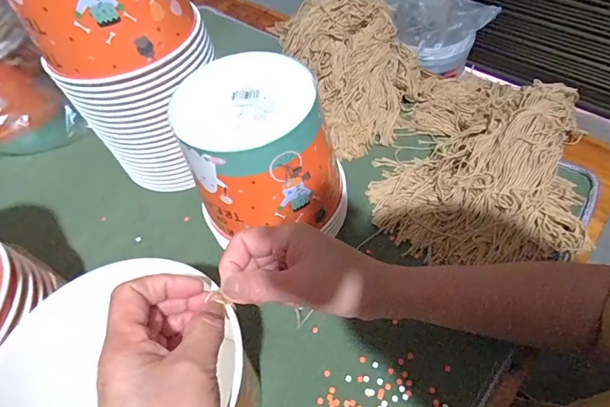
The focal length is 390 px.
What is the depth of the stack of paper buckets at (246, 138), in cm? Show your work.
Edge pixels: (227, 55), (280, 224)
Actual size ≈ 18.4 cm
Size in pixels = √((280 - 227)² + (224 - 55)²) = 177 px
Distance = focal length × actual size / size in pixels = 390 × 18.4 / 177 = 40.5 cm
